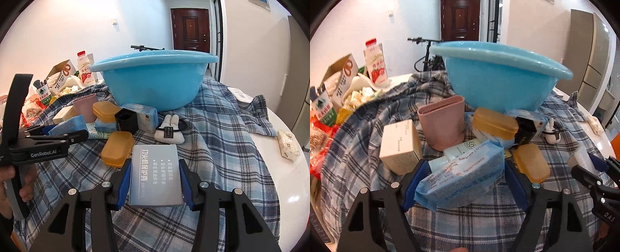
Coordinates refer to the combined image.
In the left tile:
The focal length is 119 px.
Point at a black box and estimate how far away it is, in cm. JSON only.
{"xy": [126, 121], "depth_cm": 18.1}
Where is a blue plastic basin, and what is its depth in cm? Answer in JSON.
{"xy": [155, 77], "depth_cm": 16.8}
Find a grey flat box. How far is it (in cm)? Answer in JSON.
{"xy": [156, 176], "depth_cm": 10.0}
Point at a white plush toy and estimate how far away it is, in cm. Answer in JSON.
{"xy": [170, 130], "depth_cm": 17.7}
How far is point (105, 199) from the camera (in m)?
0.062
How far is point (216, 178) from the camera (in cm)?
11.6
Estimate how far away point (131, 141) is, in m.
0.180
